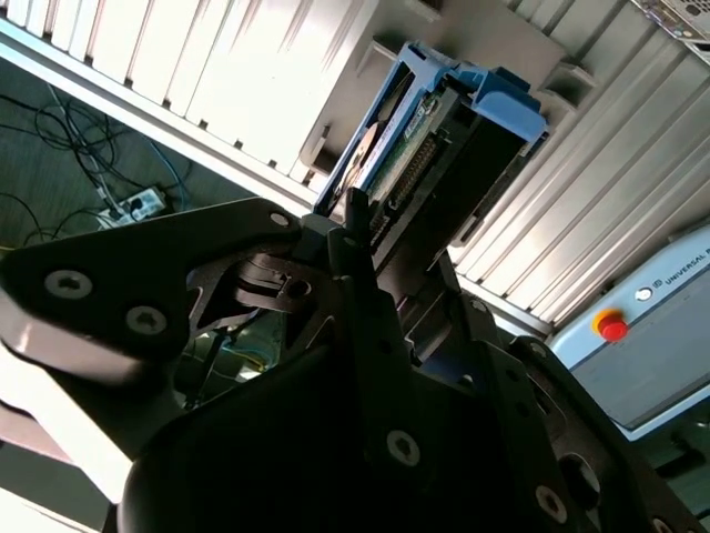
The camera is separated from the spot at (x=475, y=151) by 122 mm.
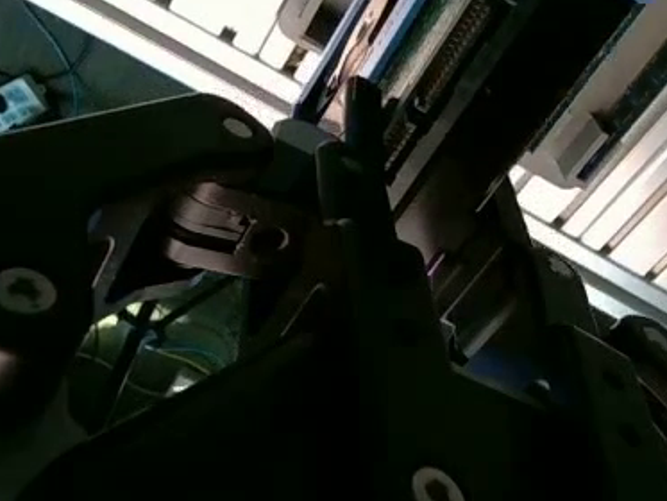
The camera is separated from the spot at (x=653, y=296) by 488 mm.
